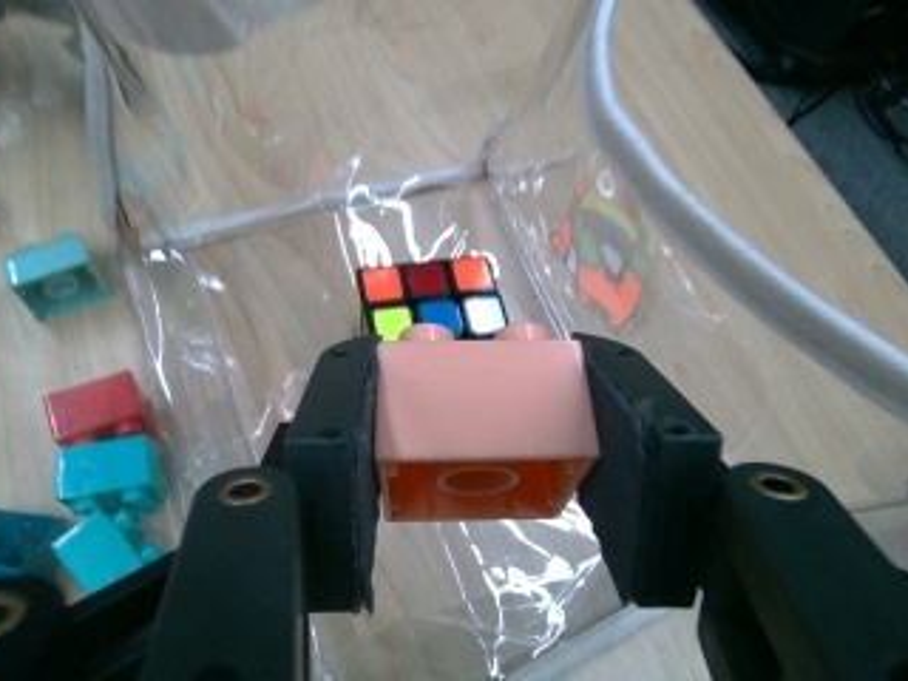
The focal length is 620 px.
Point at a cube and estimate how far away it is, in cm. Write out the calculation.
Pixel: (55, 282)
Edges: (18, 295), (89, 259)
Span in pixels = sqrt((89 - 18)^2 + (295 - 259)^2) = 80 px
True span ≈ 3.4 cm
Distance from the camera = focal length * true span / span in pixels = 620 * 3.4 / 80 = 26.4 cm
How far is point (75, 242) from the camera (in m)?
0.254
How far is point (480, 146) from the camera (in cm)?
36.1
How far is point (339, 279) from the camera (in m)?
0.306
